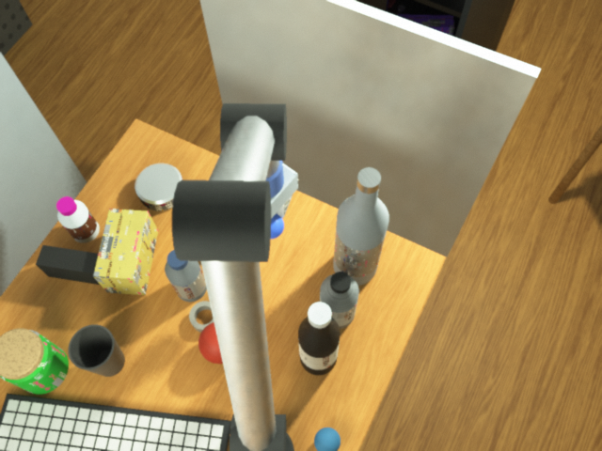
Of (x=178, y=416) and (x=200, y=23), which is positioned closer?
(x=178, y=416)

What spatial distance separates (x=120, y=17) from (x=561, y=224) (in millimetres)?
1746

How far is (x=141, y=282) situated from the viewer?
1.029 meters

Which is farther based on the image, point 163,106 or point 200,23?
point 200,23

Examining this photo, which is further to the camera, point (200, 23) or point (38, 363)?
point (200, 23)

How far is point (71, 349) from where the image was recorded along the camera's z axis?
0.928 meters

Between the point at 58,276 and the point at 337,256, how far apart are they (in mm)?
479

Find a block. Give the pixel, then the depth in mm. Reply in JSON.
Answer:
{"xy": [68, 264], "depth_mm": 1024}

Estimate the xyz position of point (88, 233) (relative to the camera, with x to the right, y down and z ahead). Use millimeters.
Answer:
(-369, 14, 1082)

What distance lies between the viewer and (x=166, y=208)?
111.7 centimetres

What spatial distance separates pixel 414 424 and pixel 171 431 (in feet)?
3.081

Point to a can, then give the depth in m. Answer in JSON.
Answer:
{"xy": [157, 186], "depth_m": 1.110}

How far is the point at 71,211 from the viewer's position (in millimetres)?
1021

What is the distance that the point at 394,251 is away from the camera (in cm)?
108.5

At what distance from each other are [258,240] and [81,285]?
0.725 meters

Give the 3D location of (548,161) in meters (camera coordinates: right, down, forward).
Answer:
(0.820, -0.213, 2.057)

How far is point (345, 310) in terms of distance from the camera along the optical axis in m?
0.942

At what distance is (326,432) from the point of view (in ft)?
3.019

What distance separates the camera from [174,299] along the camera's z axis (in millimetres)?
1054
